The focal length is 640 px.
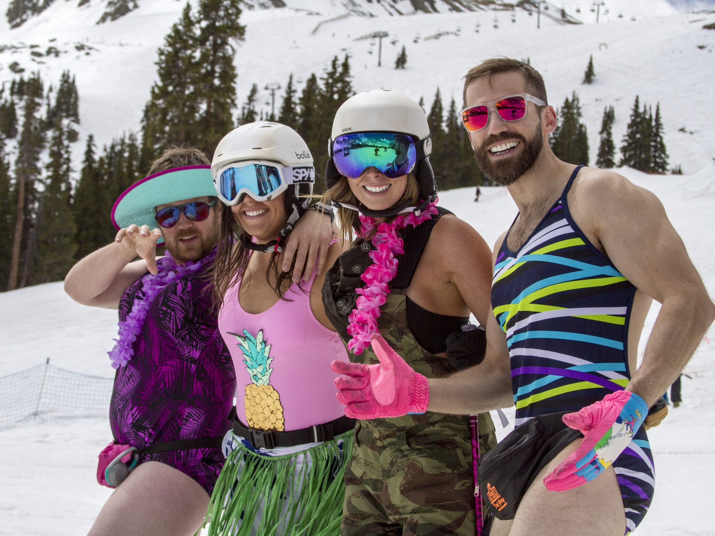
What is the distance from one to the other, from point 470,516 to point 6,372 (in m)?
15.4

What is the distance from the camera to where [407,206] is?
240 centimetres

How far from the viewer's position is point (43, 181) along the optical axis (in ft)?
147

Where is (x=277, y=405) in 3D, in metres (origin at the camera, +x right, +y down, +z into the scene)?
(-0.34, 0.58, 2.70)

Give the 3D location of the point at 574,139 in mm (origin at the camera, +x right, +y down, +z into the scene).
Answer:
(23752, -14098, 69902)

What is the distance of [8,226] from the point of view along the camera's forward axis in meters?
47.2

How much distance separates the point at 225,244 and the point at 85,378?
12001mm

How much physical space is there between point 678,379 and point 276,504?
8887mm

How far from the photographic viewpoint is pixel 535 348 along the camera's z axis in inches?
77.3

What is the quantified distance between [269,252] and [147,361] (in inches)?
33.1

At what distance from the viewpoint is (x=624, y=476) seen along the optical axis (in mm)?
1789

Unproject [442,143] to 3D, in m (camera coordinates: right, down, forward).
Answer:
(8.31, -12.17, 62.12)

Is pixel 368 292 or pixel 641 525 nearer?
pixel 368 292

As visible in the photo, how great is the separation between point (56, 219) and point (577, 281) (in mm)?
47981

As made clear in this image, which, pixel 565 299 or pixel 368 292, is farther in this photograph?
pixel 368 292

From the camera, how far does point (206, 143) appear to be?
73.9 ft

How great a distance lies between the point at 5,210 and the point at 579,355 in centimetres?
5313

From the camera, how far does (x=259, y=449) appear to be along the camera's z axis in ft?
9.05

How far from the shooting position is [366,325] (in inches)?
88.5

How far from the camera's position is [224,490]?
280 centimetres

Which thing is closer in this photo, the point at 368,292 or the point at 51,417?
the point at 368,292

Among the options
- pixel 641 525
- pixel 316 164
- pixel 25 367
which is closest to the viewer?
pixel 641 525

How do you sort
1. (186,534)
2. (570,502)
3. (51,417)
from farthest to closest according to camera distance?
(51,417), (186,534), (570,502)
